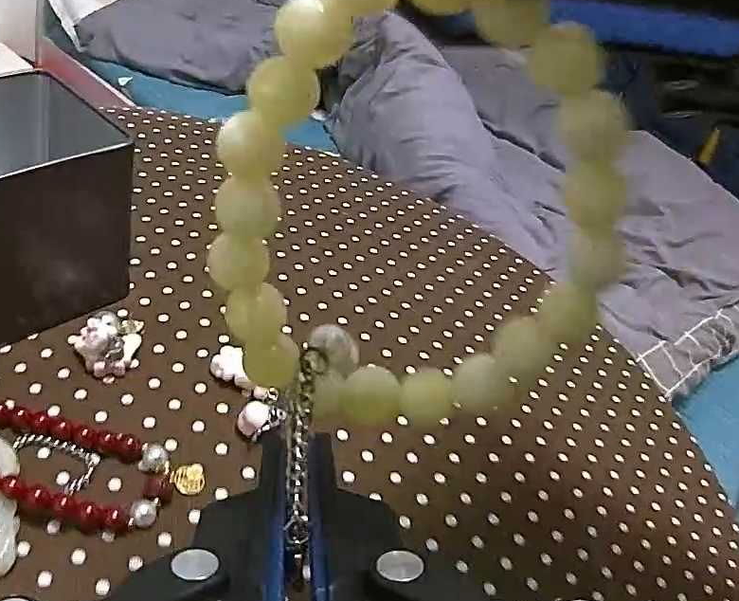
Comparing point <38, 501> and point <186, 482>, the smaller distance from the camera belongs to point <38, 501>.
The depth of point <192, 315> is 22.6 centimetres.
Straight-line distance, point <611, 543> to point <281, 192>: 24.2 centimetres.
